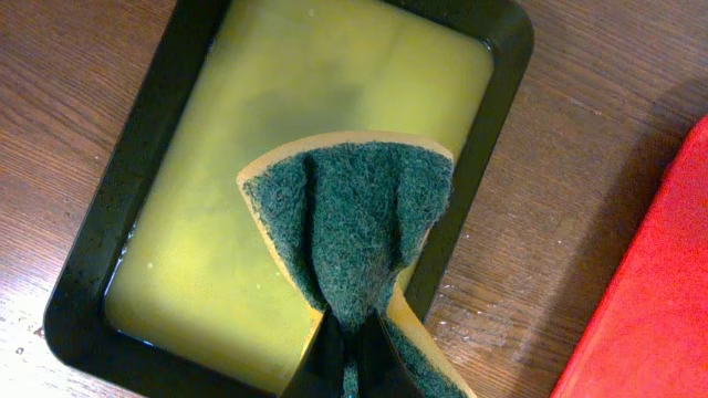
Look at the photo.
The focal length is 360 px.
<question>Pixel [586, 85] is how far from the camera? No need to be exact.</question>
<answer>Close to 235 millimeters.</answer>
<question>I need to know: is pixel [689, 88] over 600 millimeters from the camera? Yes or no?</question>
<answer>No.</answer>
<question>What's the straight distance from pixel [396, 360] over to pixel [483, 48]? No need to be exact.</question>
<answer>roughly 219 millimeters</answer>
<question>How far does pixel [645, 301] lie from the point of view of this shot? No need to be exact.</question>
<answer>I'd say 230 millimeters.</answer>
